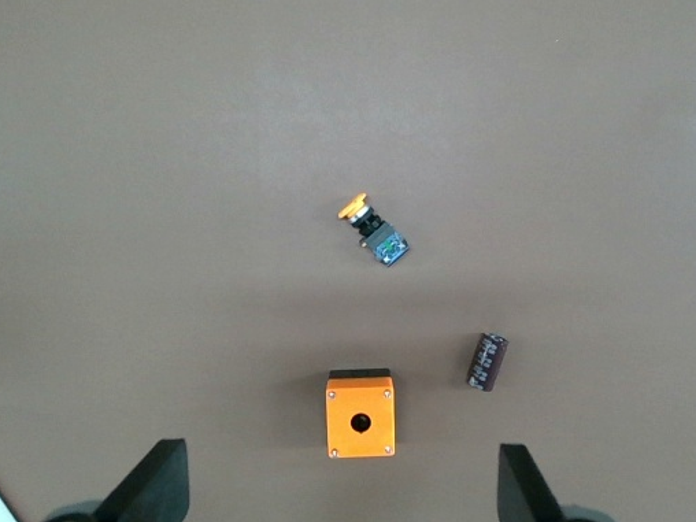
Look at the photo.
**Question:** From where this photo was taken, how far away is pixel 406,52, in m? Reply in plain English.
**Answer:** Measured from the camera, pixel 406,52 is 0.573 metres away.

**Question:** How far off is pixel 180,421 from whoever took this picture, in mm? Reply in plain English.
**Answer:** The distance from the camera to pixel 180,421 is 632 millimetres.

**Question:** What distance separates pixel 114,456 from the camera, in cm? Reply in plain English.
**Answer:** The range from the camera to pixel 114,456 is 63.9 centimetres.

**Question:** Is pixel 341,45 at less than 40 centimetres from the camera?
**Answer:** no

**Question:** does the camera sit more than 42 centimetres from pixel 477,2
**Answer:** yes

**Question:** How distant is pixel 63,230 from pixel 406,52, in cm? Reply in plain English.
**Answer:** The segment joining pixel 406,52 and pixel 63,230 has a length of 42.6 centimetres.

